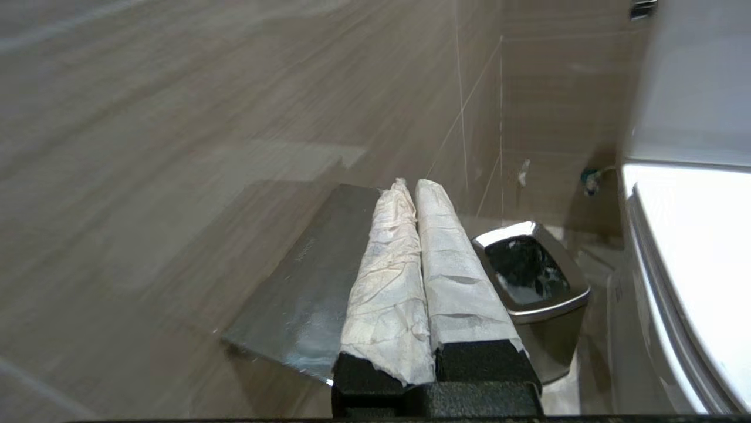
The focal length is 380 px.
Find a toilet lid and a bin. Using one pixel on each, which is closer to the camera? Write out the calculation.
Toilet lid: pixel (694, 201), depth ≈ 56.0 cm
Bin: pixel (533, 272), depth ≈ 79.8 cm
Depths: 56.0 < 79.8
Answer: toilet lid
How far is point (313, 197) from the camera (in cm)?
30.7
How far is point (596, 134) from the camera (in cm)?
92.1
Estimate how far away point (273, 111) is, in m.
0.26
